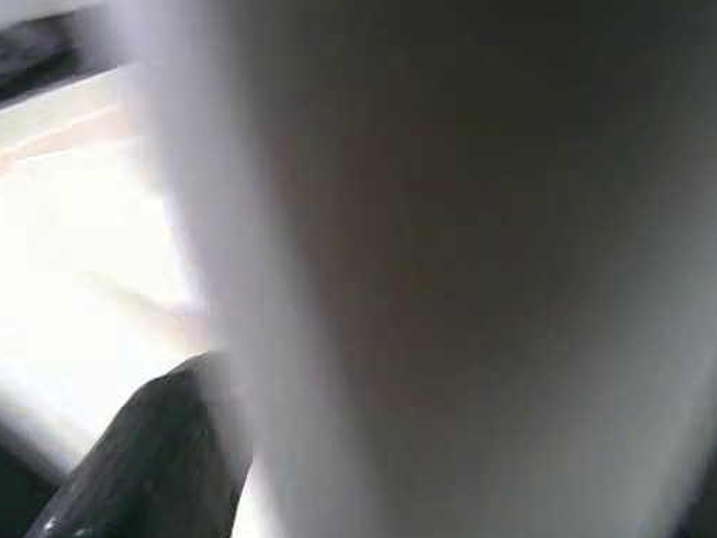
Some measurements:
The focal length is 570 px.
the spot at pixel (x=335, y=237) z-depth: 6.4 cm
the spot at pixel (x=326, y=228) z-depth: 6.5 cm
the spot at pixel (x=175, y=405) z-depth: 7.2 cm
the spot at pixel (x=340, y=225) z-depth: 6.1 cm
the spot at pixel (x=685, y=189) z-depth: 7.2 cm
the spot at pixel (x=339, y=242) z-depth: 6.4 cm
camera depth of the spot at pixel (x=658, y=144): 6.6 cm
